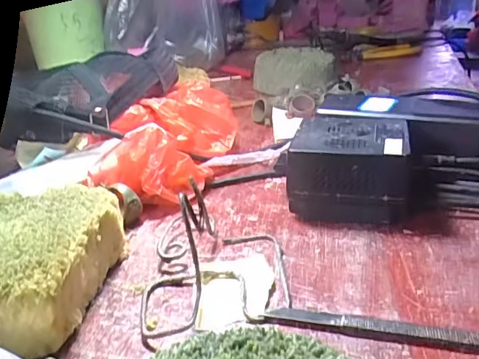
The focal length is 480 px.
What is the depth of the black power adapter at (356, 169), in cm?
33.8
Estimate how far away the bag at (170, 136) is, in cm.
38.4
